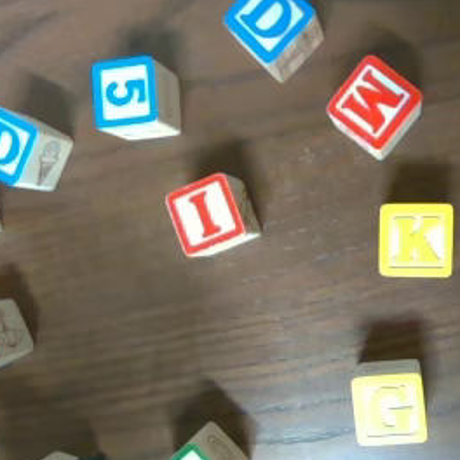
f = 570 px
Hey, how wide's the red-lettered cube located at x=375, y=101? about 3.2 centimetres
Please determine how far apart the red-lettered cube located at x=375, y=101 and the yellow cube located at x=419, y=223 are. about 5.4 centimetres
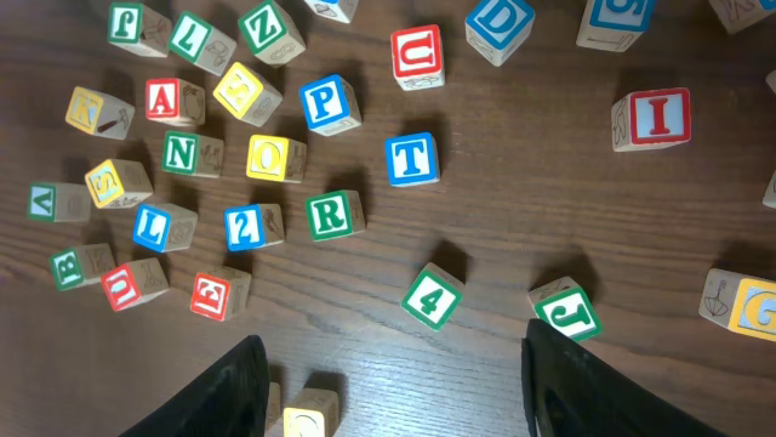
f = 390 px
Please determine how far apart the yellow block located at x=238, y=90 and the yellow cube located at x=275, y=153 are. about 5.4 centimetres
